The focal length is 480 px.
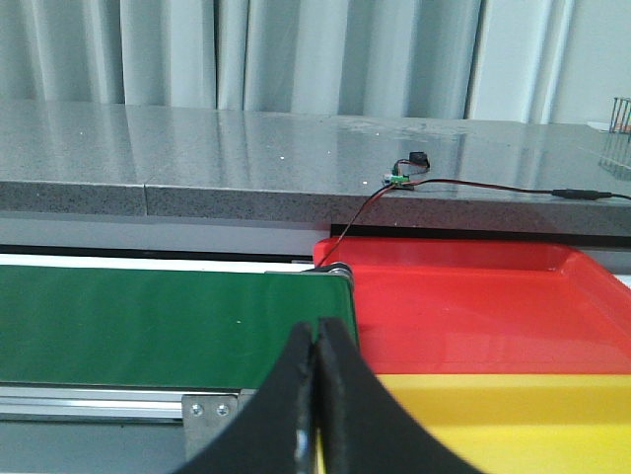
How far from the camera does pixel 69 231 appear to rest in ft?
1.972

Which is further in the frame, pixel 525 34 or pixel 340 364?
pixel 525 34

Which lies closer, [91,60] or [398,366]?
[398,366]

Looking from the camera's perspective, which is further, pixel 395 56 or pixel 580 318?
pixel 395 56

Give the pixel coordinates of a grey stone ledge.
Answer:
[198, 148]

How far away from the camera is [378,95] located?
1.179 metres

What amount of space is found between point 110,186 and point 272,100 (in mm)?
683

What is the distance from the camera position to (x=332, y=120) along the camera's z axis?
3.460 feet

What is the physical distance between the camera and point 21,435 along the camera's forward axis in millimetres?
305

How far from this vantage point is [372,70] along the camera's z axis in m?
1.165

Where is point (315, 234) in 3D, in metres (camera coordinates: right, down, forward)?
(0.004, 0.011, 0.601)

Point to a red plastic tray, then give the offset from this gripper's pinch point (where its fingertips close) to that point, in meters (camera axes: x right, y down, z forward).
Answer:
[473,307], offset (0.169, 0.055, 0.403)

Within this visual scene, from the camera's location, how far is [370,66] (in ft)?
3.812

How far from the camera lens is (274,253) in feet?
2.010

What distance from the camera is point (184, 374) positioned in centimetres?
30.2

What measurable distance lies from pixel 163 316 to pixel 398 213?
1.017 ft

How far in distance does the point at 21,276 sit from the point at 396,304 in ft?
1.159

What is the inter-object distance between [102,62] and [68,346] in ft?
3.207

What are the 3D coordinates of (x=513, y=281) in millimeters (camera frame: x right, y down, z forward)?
(238, 67, 579)

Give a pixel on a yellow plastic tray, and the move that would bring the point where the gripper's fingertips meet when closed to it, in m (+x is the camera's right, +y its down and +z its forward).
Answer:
(513, 420), offset (0.144, 0.110, 0.242)
